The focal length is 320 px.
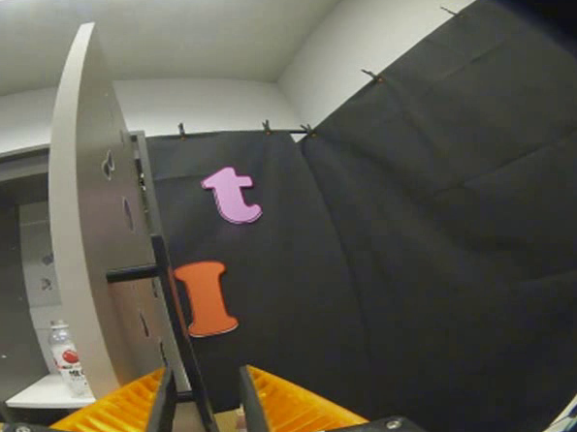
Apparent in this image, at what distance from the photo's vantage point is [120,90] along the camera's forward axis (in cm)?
172.6

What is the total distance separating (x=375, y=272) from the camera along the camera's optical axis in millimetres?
1112

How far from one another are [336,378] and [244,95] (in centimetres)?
221.4

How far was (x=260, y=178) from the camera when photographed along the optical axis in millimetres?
1223

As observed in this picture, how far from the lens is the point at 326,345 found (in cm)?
104.5

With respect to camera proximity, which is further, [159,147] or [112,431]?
[159,147]

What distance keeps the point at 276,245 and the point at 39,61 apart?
75.22 inches

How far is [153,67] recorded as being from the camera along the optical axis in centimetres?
183.9

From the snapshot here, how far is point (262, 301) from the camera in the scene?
1.02 m

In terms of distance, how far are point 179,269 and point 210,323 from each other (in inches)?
8.79

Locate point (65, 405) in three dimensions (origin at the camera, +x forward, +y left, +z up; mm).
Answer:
(346, 381, -392)

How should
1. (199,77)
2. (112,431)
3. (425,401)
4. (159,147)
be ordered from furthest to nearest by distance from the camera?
(199,77)
(159,147)
(425,401)
(112,431)

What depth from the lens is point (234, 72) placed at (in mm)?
2261

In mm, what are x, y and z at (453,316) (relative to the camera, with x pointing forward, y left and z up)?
(846, -552, -328)

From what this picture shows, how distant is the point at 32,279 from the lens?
59.0 centimetres

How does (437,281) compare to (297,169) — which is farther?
(297,169)

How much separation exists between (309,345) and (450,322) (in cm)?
50.8

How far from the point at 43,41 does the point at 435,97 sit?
2013 millimetres

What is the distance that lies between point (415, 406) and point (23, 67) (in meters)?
2.83

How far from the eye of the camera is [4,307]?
43.9 centimetres

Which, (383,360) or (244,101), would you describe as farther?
(244,101)

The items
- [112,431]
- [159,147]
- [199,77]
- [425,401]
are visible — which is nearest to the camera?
[112,431]

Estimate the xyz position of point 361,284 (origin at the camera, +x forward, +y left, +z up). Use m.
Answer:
(1.158, -0.293, -0.288)
